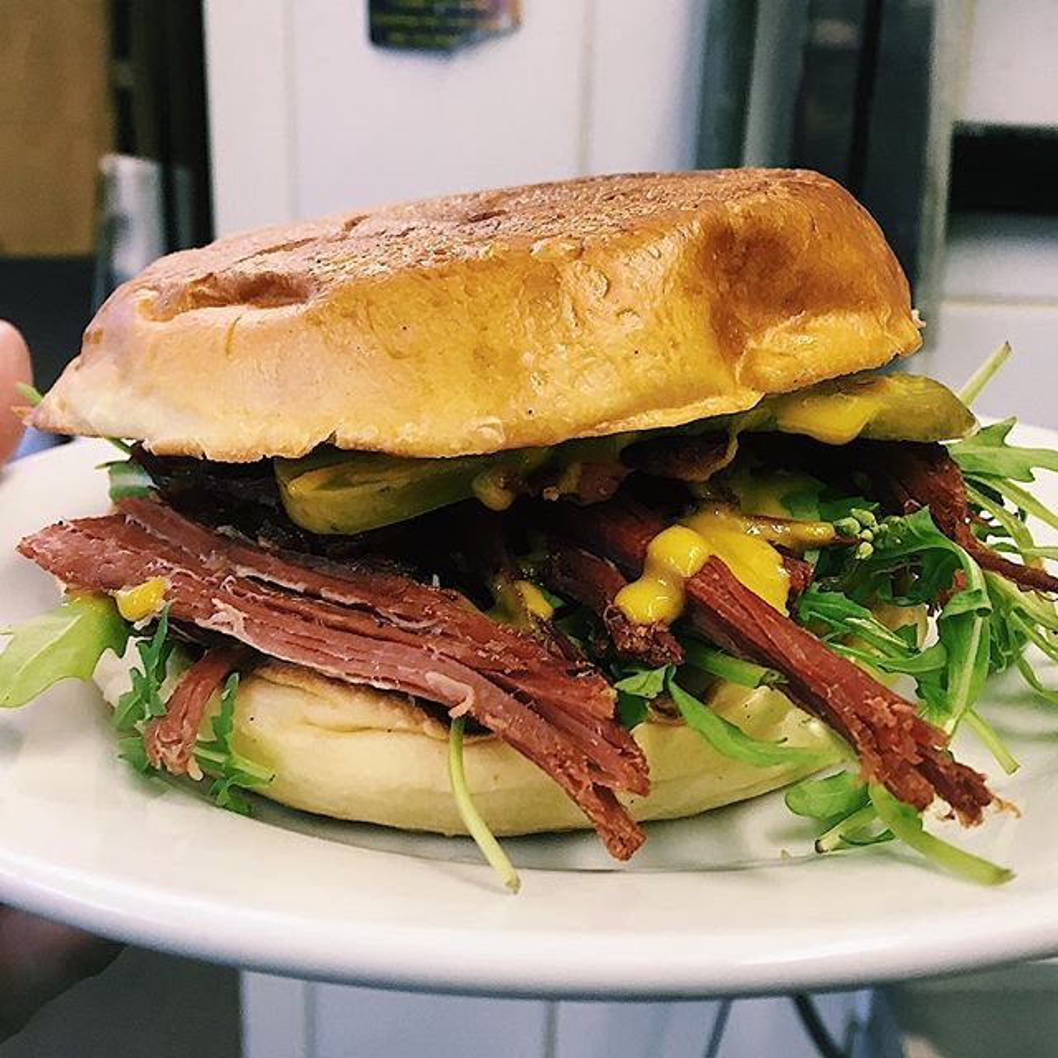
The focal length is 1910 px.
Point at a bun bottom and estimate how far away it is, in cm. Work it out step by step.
Position in the image: (505, 787)
Opposite edges: (101, 688), (829, 761)
Size in pixels = √((829 − 101)² + (761 − 688)²) = 732 px
Actual size ≈ 9.5 cm
Depth = focal length × actual size ÷ size in pixels = 1910 × 9.5 ÷ 732 = 24.8 cm
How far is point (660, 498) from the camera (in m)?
0.266
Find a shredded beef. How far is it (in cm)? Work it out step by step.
Position in the image: (372, 640)
Opposite edges: (30, 536), (645, 764)
Size in pixels = √((645 − 30)² + (764 − 536)²) = 656 px
Actual size ≈ 8.6 cm
Depth = focal length × actual size ÷ size in pixels = 1910 × 8.6 ÷ 656 = 25.0 cm
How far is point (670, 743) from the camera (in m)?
0.247
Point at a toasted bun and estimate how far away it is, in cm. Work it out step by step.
Position in the image: (493, 321)
Opposite edges: (63, 374), (896, 268)
Size in pixels = √((896 − 63)² + (374 − 268)²) = 840 px
Actual size ≈ 11.2 cm
Depth = focal length × actual size ÷ size in pixels = 1910 × 11.2 ÷ 840 = 25.5 cm
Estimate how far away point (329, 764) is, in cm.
24.7
